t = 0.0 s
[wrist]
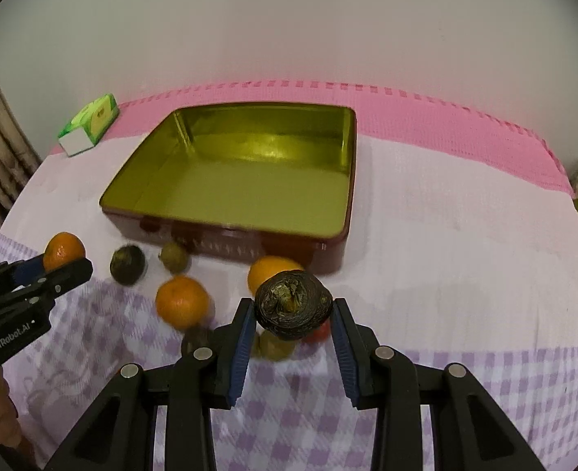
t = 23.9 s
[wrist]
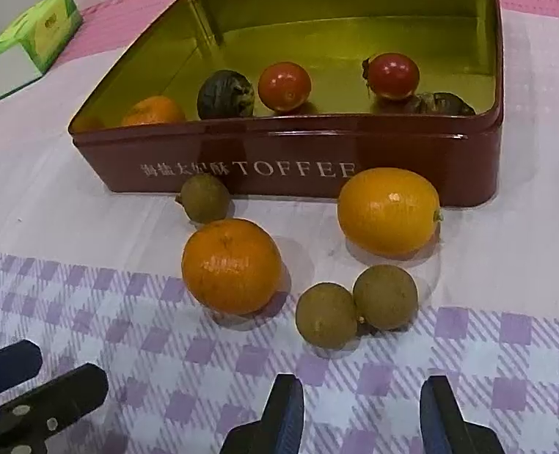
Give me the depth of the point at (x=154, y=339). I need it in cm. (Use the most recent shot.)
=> 20.0 centimeters.
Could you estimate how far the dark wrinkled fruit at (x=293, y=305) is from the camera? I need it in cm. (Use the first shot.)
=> 10.7 centimeters.
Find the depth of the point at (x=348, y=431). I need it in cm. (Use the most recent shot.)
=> 15.0 centimeters.
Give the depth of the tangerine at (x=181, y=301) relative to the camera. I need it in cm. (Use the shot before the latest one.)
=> 15.6 centimeters.
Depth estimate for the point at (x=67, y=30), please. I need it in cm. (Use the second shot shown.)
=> 51.5 centimeters.
